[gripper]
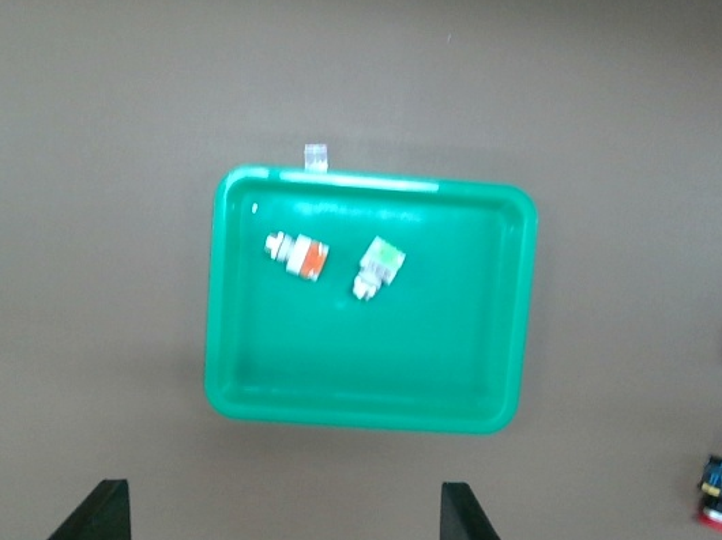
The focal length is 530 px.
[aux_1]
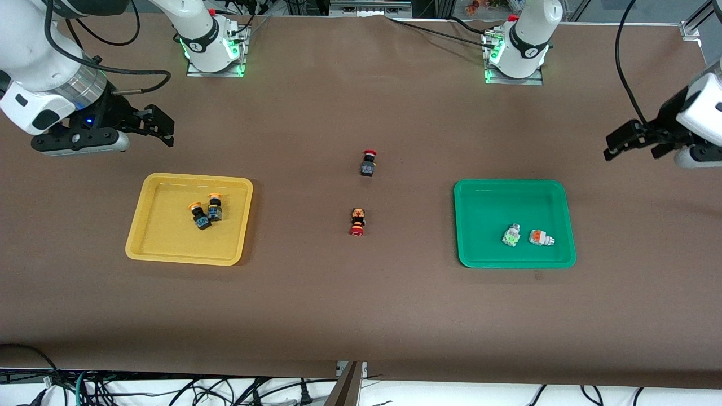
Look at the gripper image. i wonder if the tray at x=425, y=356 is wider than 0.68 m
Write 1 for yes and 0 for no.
0

